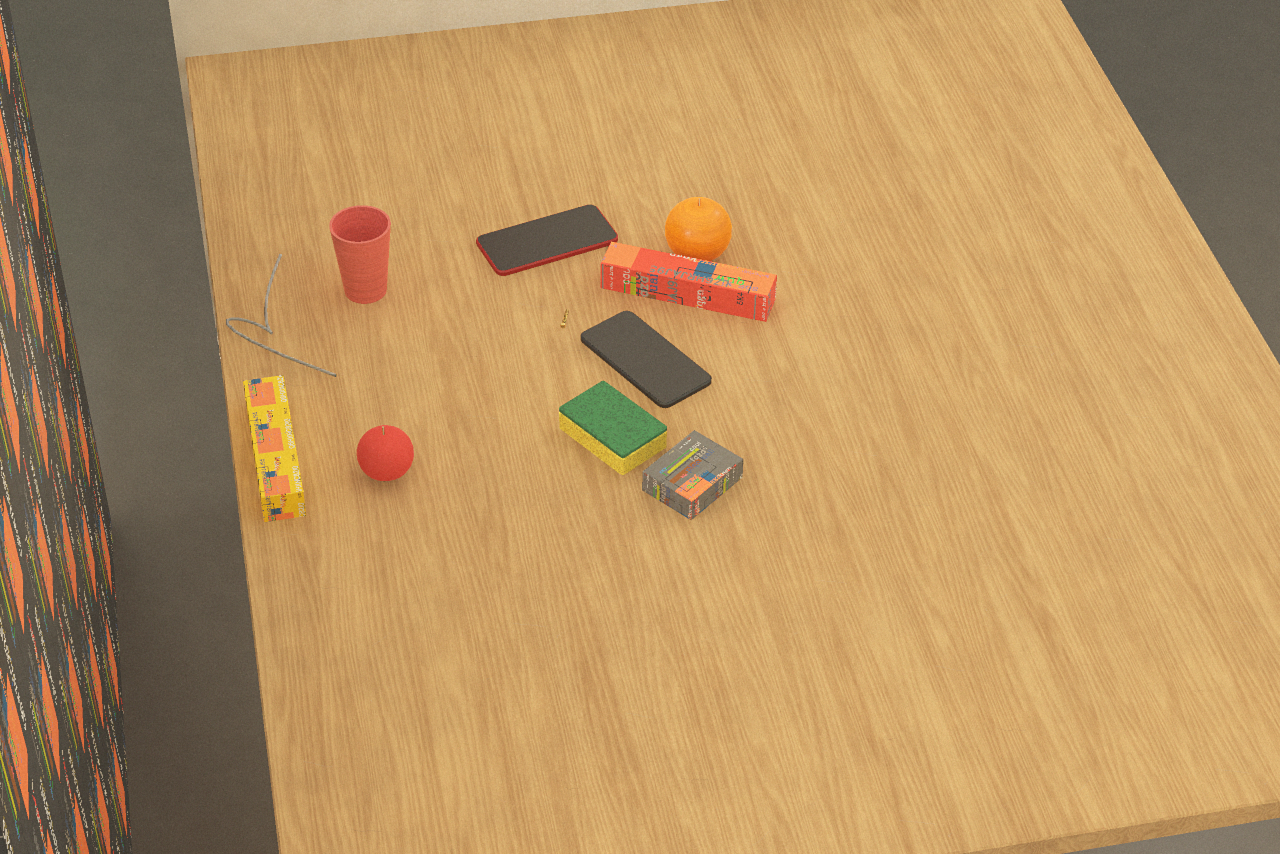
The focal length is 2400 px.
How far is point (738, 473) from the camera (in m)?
2.542
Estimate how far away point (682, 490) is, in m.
2.498
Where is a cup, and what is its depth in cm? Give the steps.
Location: (362, 251)
Edge pixels: (360, 205), (360, 303)
Size in pixels = 303 - 205 = 98 px
Physical size ≈ 11.2 cm
Distance = focal length · physical size / size in pixels = 2400 · 11.2 / 98 = 274.3 cm
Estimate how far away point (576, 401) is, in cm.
259.2
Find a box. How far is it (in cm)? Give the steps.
Location: (692, 474)
Edge pixels: (660, 501), (724, 448)
Size in pixels = √((724 - 660)² + (501 - 448)²) = 83 px
Physical size ≈ 9.1 cm
Distance = focal length · physical size / size in pixels = 2400 · 9.1 / 83 = 263.1 cm
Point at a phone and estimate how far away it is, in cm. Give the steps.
Location: (546, 240)
Edge pixels: (485, 257), (608, 222)
Size in pixels = √((608 - 485)² + (257 - 222)²) = 128 px
Physical size ≈ 15.7 cm
Distance = focal length · physical size / size in pixels = 2400 · 15.7 / 128 = 294.4 cm
